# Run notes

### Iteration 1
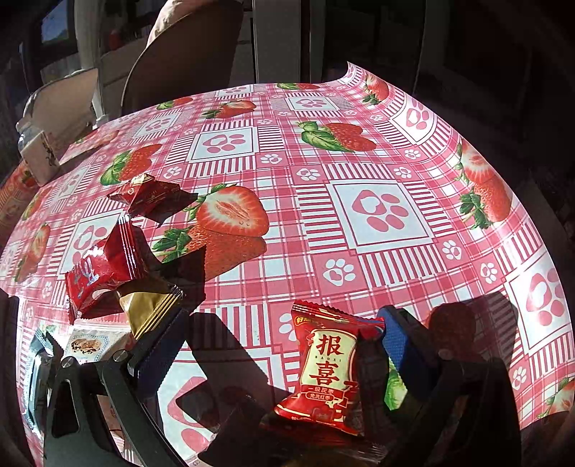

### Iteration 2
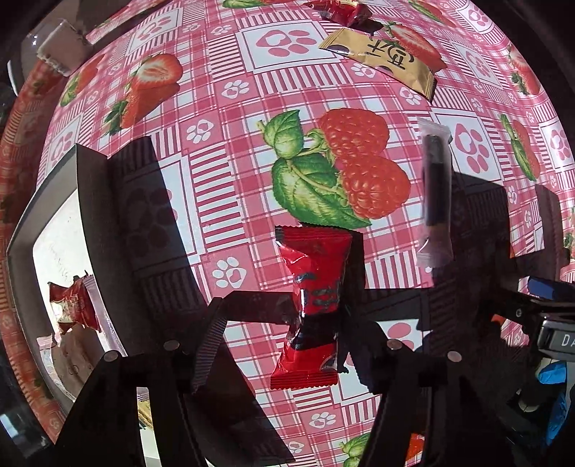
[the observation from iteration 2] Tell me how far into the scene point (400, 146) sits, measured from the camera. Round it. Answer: 0.11 m.
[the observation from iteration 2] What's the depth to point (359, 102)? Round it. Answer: 0.11 m from the camera.
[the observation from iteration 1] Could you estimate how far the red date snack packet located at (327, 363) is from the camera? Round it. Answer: Estimated at 0.08 m.
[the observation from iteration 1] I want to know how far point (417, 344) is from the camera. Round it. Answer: Roughly 0.07 m from the viewpoint.
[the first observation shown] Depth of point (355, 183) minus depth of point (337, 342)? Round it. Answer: About 0.10 m further away.
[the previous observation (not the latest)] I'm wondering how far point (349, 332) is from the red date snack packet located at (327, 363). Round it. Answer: Looks like 0.02 m.
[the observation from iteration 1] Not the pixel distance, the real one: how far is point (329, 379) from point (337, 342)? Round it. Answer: Roughly 0.02 m in a straight line.
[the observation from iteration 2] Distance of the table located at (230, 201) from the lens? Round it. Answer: Somewhere near 0.11 m.
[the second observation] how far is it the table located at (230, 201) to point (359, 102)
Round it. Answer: The distance is about 0.10 m.
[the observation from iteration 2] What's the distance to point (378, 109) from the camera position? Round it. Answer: Around 0.11 m.
